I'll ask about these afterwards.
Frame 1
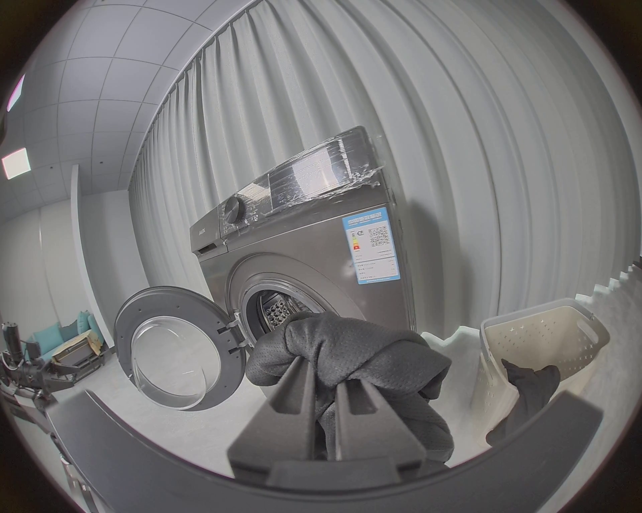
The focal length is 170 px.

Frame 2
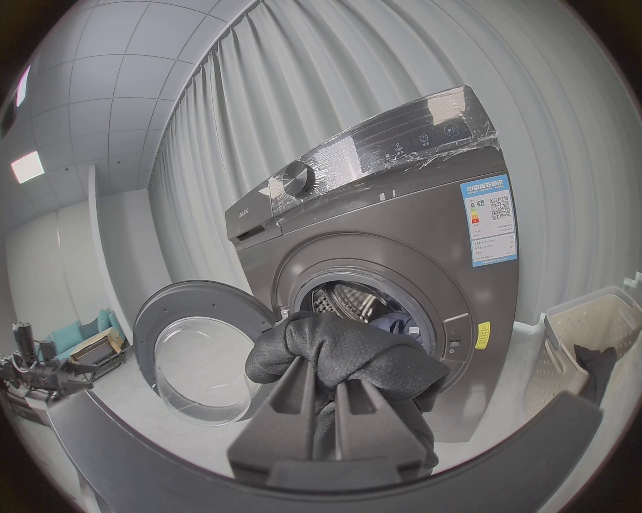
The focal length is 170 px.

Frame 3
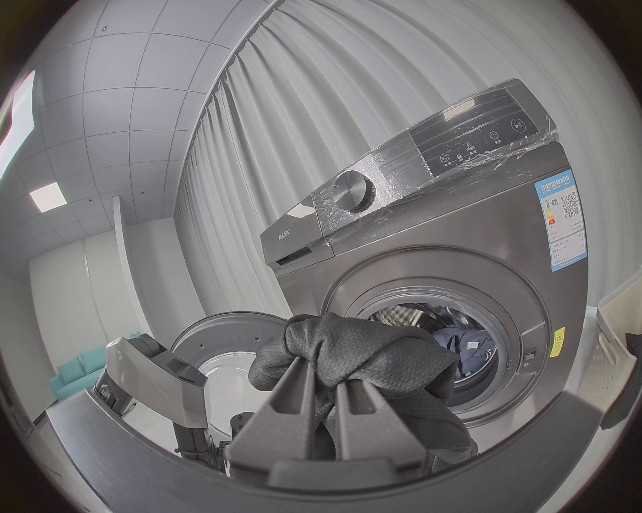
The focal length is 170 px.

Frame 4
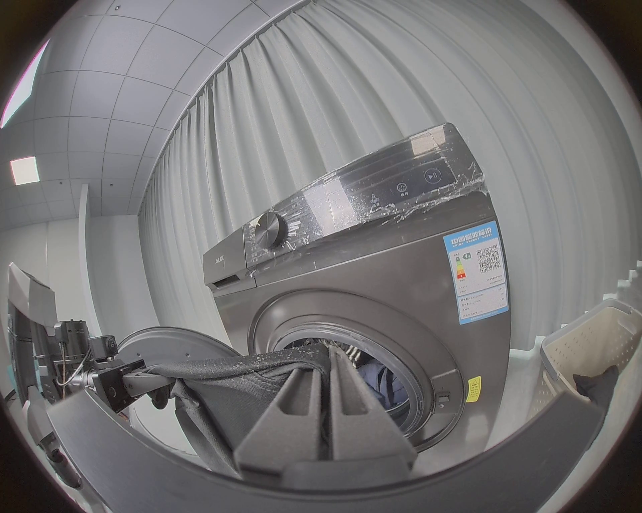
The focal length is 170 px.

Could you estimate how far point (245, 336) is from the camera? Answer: 38cm
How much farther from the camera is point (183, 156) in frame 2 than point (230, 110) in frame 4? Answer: 52cm
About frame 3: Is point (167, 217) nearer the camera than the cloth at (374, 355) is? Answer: nope
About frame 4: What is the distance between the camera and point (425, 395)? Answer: 20cm
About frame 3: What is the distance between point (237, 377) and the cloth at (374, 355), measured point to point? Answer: 40cm
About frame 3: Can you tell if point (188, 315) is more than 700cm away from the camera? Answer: nope
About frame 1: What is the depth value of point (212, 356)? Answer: 44cm
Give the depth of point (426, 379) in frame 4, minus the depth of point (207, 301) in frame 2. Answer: -16cm
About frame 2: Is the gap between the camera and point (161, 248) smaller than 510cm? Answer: yep
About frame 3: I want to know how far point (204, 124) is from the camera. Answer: 160cm
